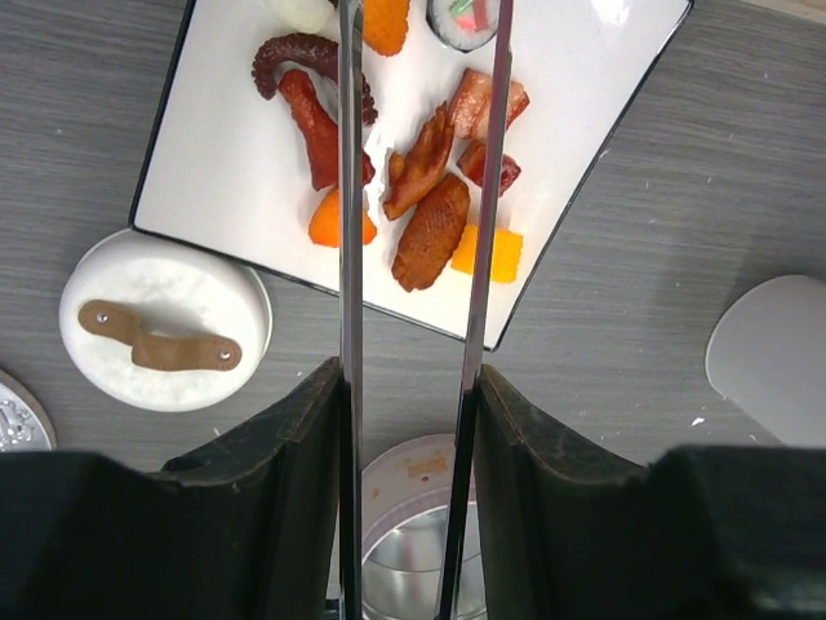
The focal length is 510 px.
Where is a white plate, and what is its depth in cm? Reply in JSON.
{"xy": [225, 187], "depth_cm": 25.1}
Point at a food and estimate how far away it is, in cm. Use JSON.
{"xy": [429, 242], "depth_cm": 27.4}
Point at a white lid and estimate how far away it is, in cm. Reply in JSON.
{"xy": [185, 291], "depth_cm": 26.3}
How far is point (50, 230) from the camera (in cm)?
26.2
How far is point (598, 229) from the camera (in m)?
0.32
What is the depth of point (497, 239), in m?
0.27
